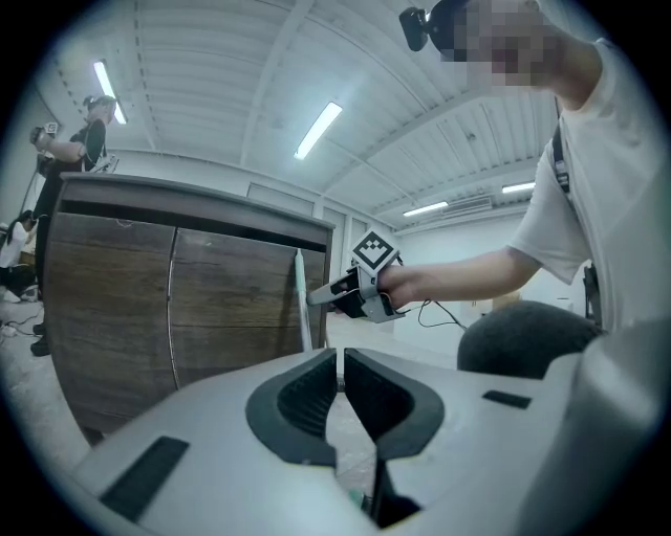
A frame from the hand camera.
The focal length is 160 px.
(1) How far is it from point [307, 222] over to point [403, 128]? Report lengths in feet. Digits only.
Solution: 8.5
(2) Please report the distance between the lens and point [322, 302]. Report lengths in feet. Digits only.
Solution: 1.0
(3) What depth would a depth sensor at the camera report for point [351, 222]? Report lengths in feet. Digits only.
Solution: 14.3
(4) How far is point [322, 302] from point [344, 198]? Report lengths in feet. Digits only.
Solution: 13.8
(5) Range to point [402, 334]? Report lengths in feet. Digits only.
Solution: 5.4
